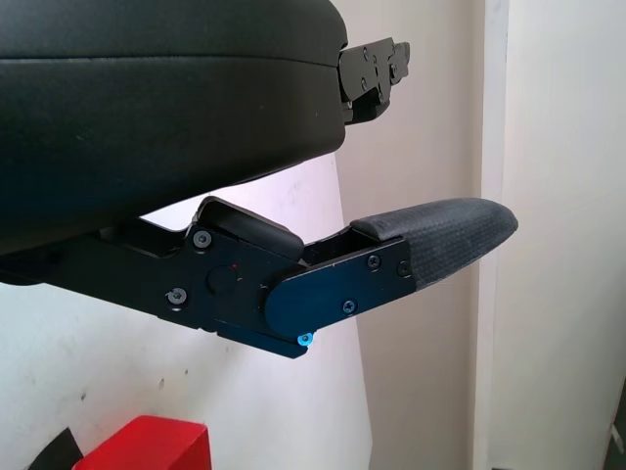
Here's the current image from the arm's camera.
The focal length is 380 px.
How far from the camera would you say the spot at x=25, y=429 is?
roughly 13.6 centimeters
